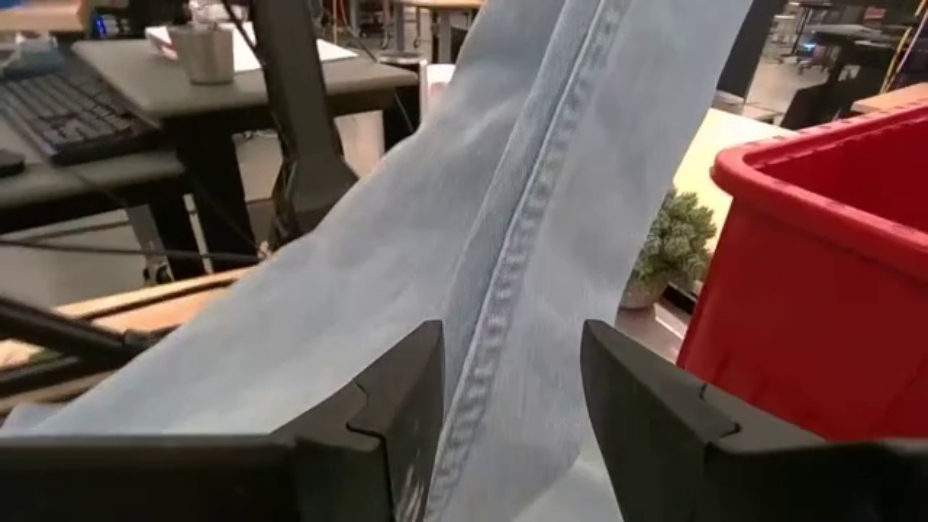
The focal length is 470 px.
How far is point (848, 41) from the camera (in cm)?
221.2
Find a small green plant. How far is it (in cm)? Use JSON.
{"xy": [670, 248], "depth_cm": 44.4}
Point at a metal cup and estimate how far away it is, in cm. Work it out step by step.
Pixel: (210, 52)
Edges: (178, 56), (232, 51)
Apparent span = √((232 - 178)² + (56 - 51)²) = 54 px
Real span ≈ 7.7 cm
Depth = focal length × real span / apparent span = 470 × 7.7 / 54 = 67.0 cm
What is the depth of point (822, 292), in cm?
28.0
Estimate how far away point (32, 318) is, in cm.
32.4
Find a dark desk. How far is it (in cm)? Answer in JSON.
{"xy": [160, 87], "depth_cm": 68.9}
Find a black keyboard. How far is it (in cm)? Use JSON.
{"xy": [60, 108], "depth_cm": 73.0}
